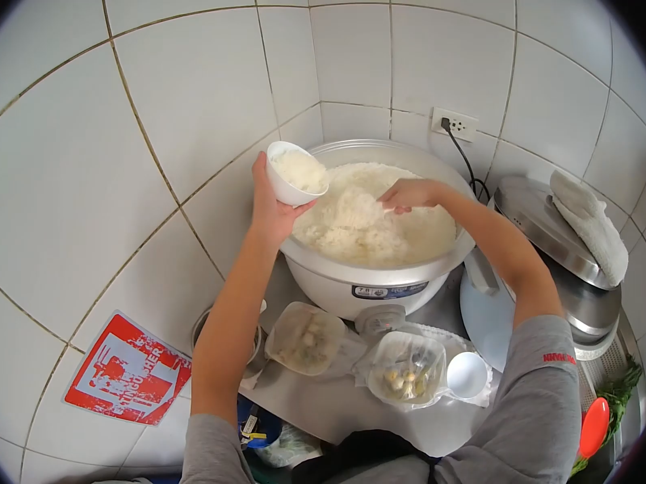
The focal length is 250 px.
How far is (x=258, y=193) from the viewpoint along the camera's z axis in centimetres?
31.5

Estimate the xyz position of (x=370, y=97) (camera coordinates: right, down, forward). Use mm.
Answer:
(213, -633, 942)

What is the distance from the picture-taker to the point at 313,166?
376 millimetres

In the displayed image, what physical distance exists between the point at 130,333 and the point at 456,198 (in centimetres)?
58.6

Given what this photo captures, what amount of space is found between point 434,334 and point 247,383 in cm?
45.9

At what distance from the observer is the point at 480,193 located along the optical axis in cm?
62.4

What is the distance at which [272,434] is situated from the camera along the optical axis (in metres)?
0.533

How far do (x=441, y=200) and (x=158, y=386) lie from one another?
67.5cm

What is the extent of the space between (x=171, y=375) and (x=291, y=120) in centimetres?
67.5

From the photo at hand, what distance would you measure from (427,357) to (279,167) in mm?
464

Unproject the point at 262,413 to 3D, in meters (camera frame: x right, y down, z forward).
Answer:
(-0.157, 0.458, 0.531)

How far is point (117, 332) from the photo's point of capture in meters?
0.286

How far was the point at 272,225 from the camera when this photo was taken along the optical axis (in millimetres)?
316

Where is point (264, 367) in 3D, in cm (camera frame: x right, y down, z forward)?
(-13.4, 29.3, 51.2)

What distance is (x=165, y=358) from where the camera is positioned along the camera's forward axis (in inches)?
15.77

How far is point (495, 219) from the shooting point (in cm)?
27.2

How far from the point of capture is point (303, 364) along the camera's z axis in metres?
0.465

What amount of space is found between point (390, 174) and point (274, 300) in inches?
19.51
